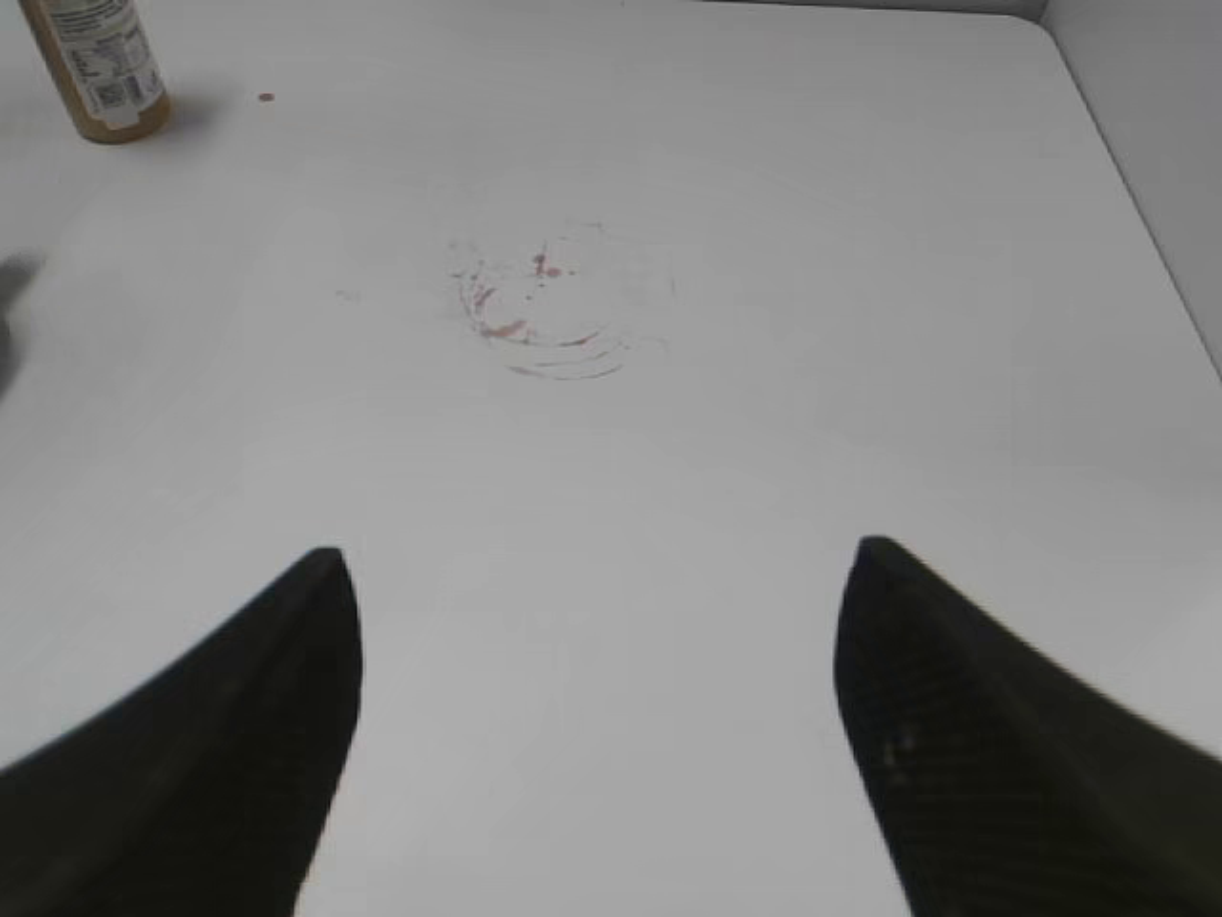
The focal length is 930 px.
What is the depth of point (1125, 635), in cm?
34.4
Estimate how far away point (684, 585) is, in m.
0.350
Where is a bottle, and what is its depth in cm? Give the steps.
Pixel: (90, 39)
Endpoints: (53, 79), (148, 44)
Span in pixels = √((148 − 53)² + (79 − 44)²) = 101 px
Real span ≈ 5.0 cm
Distance = focal length × real span ÷ span in pixels = 930 × 5.0 ÷ 101 = 46.0 cm
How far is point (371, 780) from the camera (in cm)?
30.4
